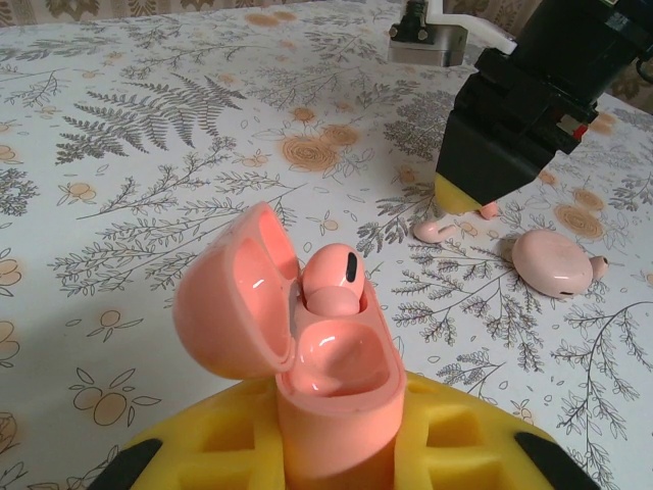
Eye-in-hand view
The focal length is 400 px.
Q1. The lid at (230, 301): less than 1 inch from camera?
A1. no

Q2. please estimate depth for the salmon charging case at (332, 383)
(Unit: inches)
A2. 2.7 inches

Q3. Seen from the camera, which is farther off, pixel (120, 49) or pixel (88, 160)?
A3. pixel (120, 49)

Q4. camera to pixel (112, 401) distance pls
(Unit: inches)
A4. 6.2 inches

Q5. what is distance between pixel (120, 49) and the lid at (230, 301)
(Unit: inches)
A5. 15.3 inches

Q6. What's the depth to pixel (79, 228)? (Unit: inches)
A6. 8.3 inches

